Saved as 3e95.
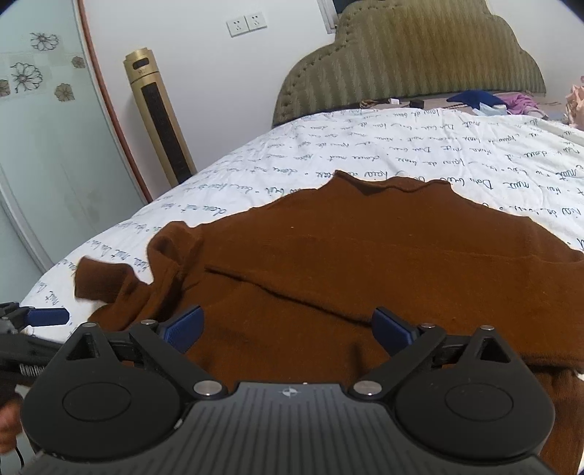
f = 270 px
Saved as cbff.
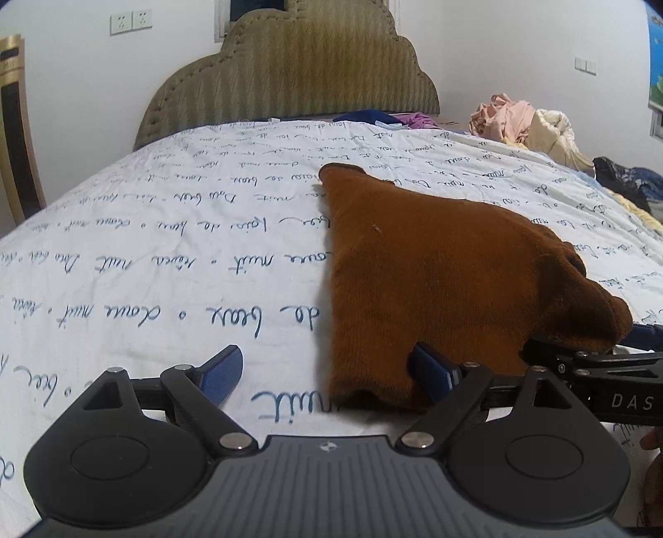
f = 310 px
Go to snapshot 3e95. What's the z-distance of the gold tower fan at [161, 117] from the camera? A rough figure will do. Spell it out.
ninety-three centimetres
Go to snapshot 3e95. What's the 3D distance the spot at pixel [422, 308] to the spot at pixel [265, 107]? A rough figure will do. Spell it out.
one hundred twenty-five centimetres
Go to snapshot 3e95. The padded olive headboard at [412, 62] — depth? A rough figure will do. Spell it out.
one hundred seven centimetres
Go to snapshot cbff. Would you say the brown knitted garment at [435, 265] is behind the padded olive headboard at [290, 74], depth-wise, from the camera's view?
no
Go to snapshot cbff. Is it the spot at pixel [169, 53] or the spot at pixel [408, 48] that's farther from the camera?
the spot at pixel [408, 48]
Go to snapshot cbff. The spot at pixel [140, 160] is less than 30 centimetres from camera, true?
no
